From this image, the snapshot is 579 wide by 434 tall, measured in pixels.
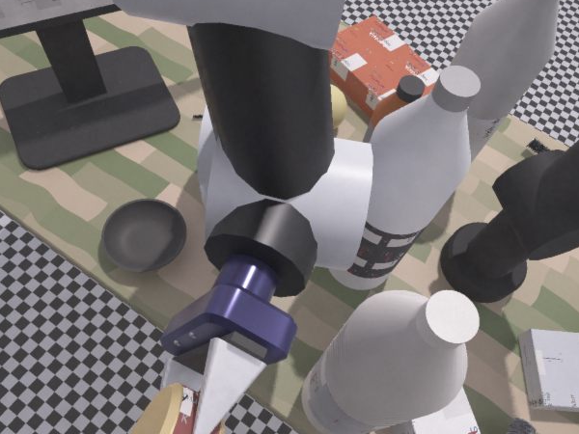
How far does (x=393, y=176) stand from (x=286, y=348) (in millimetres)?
189

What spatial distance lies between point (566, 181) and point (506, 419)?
11.22 inches

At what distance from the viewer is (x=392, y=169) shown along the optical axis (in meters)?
0.387

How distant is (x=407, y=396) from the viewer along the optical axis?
28.7 cm

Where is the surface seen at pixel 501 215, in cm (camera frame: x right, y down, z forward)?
(23.4, -0.1, 51.7)

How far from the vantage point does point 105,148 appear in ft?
2.116

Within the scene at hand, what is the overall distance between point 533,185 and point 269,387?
0.348 meters

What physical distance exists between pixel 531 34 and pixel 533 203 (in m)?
0.161

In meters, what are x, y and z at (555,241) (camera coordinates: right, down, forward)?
(0.255, 0.024, 0.447)

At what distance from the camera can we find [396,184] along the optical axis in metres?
0.391

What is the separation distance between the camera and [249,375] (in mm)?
250

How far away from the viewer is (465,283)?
1.879 feet

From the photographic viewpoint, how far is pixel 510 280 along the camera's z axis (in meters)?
0.577

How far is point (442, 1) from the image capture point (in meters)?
2.117

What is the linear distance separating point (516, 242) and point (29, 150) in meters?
0.613

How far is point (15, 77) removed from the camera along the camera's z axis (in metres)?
0.685

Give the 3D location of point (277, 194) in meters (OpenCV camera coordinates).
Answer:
(-0.008, -0.015, 0.321)
